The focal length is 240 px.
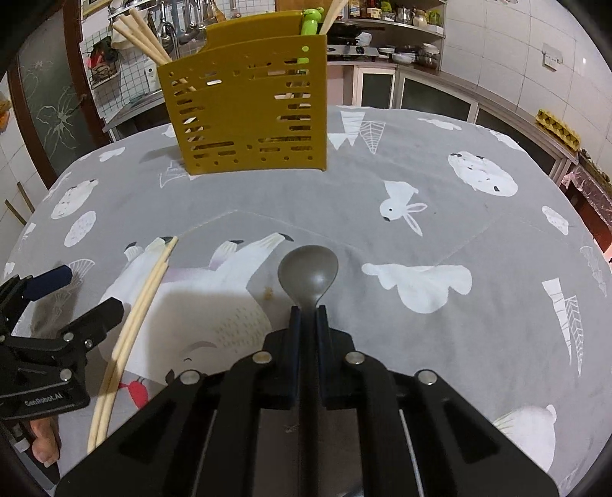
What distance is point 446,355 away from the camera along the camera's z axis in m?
0.106

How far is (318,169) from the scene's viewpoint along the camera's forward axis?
21.7cm

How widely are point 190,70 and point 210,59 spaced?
0.070 ft

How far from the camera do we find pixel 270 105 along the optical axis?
17.2 cm

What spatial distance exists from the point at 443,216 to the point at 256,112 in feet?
0.602

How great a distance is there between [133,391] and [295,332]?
0.113 meters

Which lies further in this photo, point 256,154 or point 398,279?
point 256,154

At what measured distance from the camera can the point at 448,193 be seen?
0.191 metres

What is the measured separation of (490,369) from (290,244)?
6.15 inches

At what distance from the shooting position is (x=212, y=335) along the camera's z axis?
0.120 meters

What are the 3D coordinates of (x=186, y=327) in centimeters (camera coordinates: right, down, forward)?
(-7.2, 4.6, 12.3)

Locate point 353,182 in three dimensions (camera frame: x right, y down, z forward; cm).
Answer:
(4.2, -6.1, 20.2)

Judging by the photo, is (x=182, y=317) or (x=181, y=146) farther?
(x=181, y=146)

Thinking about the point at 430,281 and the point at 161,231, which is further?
the point at 161,231

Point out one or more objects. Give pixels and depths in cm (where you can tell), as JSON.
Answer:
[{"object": "grey spoon", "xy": [308, 271], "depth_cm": 13.6}, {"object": "egg carton", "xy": [556, 127]}]

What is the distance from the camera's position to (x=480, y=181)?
20.6 cm

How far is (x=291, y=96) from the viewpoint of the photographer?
16.6cm

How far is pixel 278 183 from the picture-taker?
0.673ft
